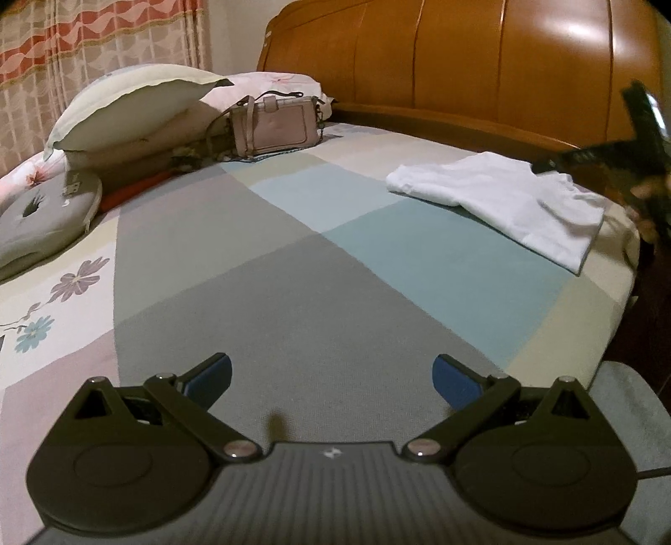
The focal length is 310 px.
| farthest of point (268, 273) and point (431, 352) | point (268, 273) |
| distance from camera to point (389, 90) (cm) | 77.4 |
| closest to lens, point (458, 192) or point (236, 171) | point (458, 192) |
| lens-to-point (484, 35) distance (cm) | 47.3 |
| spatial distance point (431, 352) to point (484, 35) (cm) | 71.8 |
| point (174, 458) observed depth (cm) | 5.1 |
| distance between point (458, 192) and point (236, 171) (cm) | 44.5 |
